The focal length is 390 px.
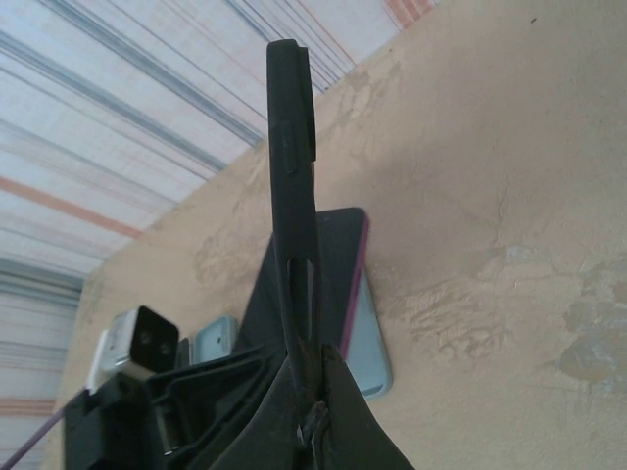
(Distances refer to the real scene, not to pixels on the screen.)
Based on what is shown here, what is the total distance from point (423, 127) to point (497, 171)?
0.307 feet

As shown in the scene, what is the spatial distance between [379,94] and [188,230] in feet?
1.207

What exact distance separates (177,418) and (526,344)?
0.714 ft

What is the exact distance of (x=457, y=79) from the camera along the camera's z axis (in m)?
0.365

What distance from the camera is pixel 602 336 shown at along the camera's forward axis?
8.90 inches

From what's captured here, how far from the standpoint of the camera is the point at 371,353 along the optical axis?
0.322 m

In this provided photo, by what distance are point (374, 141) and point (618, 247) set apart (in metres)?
0.239

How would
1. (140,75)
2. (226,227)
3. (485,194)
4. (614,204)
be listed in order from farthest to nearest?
(226,227) > (140,75) > (485,194) > (614,204)

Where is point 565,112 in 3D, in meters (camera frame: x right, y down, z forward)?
(0.190, -0.090, 0.286)

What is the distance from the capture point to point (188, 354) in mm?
483

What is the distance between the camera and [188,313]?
53.8 cm

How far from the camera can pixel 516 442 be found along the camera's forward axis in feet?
0.774

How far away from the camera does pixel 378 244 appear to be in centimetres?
36.0

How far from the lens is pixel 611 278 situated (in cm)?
23.3

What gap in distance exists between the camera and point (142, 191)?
2.143ft

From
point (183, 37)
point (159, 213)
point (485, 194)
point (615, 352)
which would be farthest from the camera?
point (159, 213)

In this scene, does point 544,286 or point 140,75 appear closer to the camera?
point 544,286

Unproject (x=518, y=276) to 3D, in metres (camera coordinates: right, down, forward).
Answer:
(0.145, 0.031, 0.269)

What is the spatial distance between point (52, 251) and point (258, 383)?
0.779 metres

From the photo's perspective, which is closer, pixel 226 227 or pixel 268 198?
pixel 268 198

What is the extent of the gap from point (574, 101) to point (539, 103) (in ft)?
0.079

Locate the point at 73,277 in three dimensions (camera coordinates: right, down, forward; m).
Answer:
(-0.551, 0.104, 0.889)

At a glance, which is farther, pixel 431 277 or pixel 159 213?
pixel 159 213
